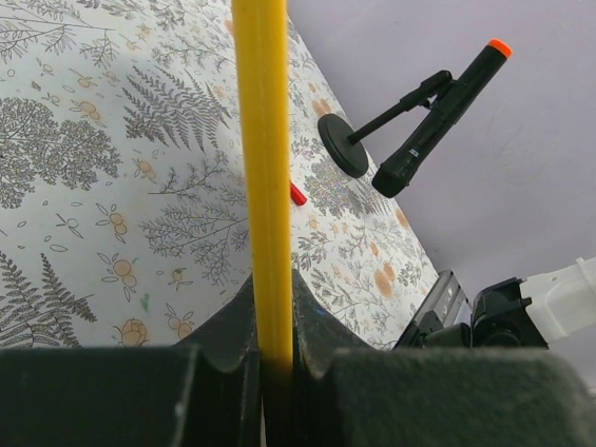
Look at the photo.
Which object has the greater depth, the surface at x=133, y=121 or the surface at x=384, y=143? Answer: The surface at x=384, y=143.
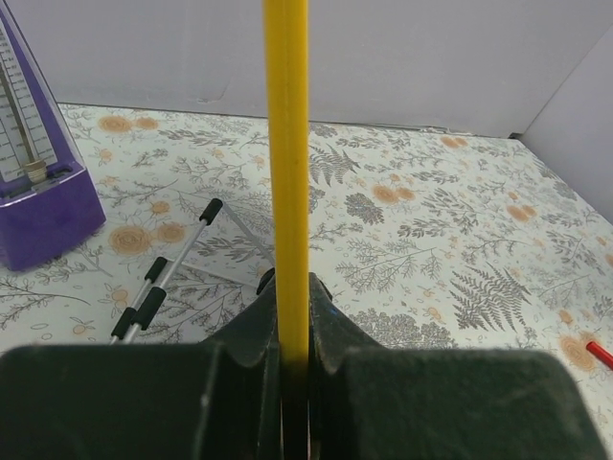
Which object has the greater depth, the surface at x=398, y=70 or the surface at x=200, y=260? Answer: The surface at x=398, y=70.
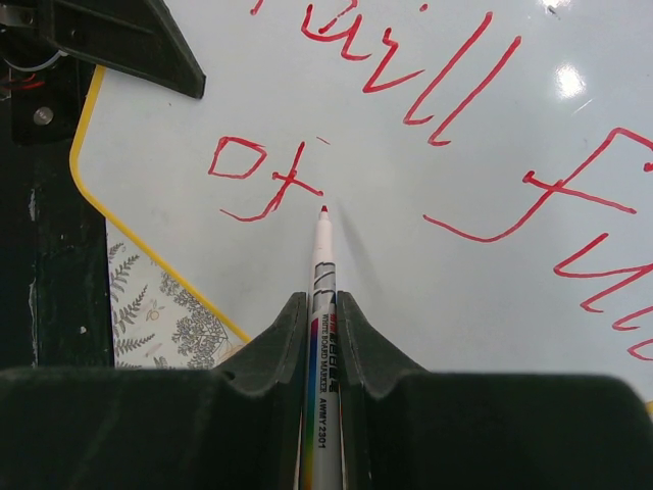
Which object has the greater depth, the surface at x=607, y=25 or the surface at x=598, y=205? Answer: The surface at x=598, y=205.
